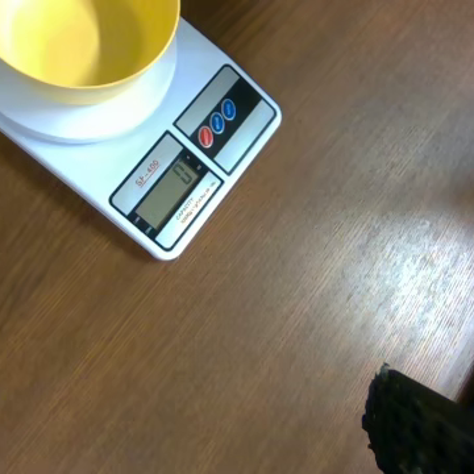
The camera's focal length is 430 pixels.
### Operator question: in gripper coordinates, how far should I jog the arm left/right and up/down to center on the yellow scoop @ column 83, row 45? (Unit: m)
Left 0.061 meters; up 0.062 meters

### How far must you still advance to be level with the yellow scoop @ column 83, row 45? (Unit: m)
0.239 meters

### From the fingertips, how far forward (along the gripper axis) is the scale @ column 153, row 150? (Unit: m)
0.225 meters

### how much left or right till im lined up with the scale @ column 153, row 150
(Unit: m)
Left 0.015 meters

